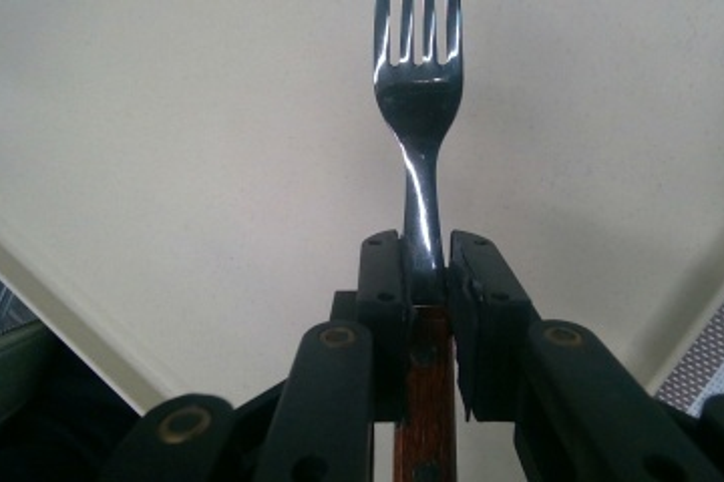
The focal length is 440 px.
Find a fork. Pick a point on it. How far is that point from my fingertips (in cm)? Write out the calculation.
Where the fingertips would meet: at (421, 274), depth ≈ 11.2 cm
Fork: at (415, 87), depth ≈ 9.3 cm
Ahead = object depth - fingertip depth = 9.3 - 11.2 = -1.9 cm
Right of the fingertips ≈ -0.3 cm
Down from the fingertips ≈ -4.1 cm
Straight-line distance = sqrt(ahead^2 + right^2 + down^2) = sqrt((-1.9)^2 + (-0.3)^2 + (-4.1)^2) = 4.5 cm
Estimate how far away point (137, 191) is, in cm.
20.7
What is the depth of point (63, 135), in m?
0.222
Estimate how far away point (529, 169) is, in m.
0.153
